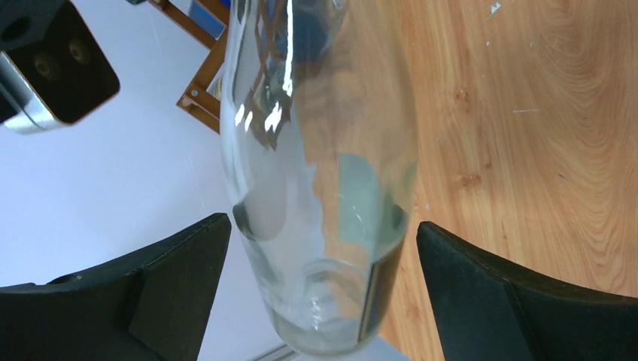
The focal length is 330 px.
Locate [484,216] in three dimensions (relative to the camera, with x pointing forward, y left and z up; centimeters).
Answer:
(34.9, -17.3, -3.5)

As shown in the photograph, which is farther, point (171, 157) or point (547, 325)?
point (171, 157)

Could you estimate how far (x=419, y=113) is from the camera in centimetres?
39.3

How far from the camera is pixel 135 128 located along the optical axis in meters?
0.595

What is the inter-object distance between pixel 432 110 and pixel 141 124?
1.693 feet

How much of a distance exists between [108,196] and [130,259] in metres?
0.585

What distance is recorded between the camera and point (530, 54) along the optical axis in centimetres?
26.6

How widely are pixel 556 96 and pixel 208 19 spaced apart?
1.573 ft

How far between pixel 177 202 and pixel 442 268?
23.93 inches

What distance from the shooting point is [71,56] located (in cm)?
12.9

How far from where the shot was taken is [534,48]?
0.262m

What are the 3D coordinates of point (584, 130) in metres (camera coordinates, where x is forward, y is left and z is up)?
(0.247, -0.200, 0.041)

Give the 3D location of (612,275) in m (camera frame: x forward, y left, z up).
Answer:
(0.257, -0.230, -0.073)

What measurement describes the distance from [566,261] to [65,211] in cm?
70.3

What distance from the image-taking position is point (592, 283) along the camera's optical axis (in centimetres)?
27.1

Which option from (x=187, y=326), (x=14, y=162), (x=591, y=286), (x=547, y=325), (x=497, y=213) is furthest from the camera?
(x=14, y=162)

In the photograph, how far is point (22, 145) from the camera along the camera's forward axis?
51.5 cm

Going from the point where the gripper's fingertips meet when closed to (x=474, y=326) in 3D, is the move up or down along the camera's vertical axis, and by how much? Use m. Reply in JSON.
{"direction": "down", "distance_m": 0.022}

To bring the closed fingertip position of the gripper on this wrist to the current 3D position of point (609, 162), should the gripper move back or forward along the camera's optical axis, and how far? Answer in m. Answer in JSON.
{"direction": "forward", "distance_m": 0.089}

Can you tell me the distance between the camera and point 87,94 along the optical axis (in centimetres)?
13.5

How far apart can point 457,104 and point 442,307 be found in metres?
0.276

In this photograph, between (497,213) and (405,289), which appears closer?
(497,213)

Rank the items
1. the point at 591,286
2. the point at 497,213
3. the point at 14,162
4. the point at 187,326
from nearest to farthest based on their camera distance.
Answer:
the point at 187,326 < the point at 591,286 < the point at 497,213 < the point at 14,162

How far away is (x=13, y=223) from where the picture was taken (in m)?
0.511

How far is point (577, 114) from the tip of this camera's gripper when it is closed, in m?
0.231

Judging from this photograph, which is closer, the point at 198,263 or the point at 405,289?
the point at 198,263

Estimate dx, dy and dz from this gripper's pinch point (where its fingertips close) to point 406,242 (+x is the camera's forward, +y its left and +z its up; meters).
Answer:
(0.337, -0.123, -0.069)
